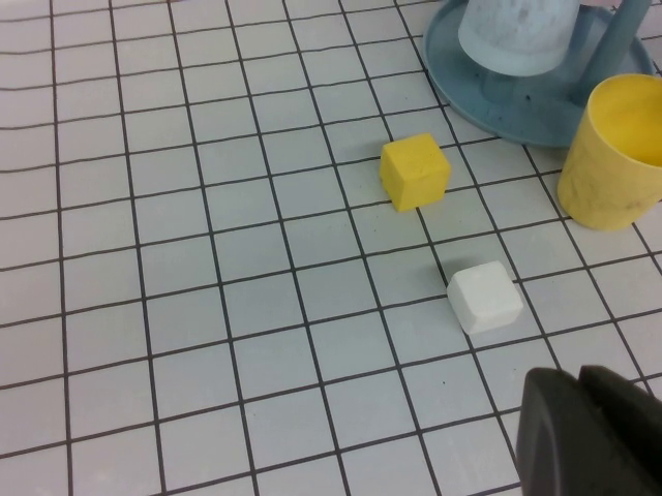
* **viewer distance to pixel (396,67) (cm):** 56.7
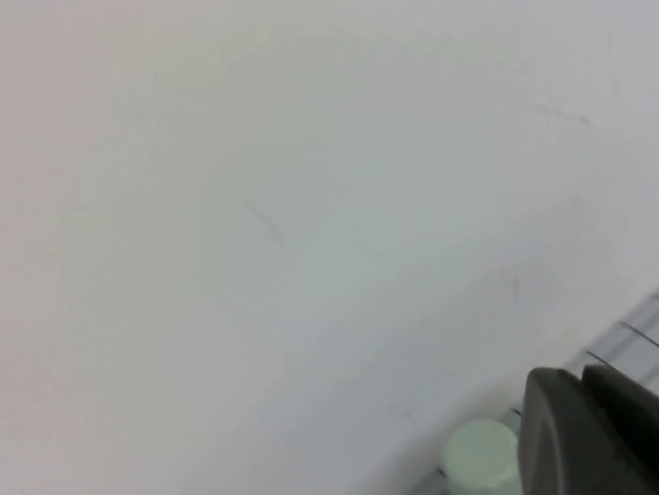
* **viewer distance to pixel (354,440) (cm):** 56.3
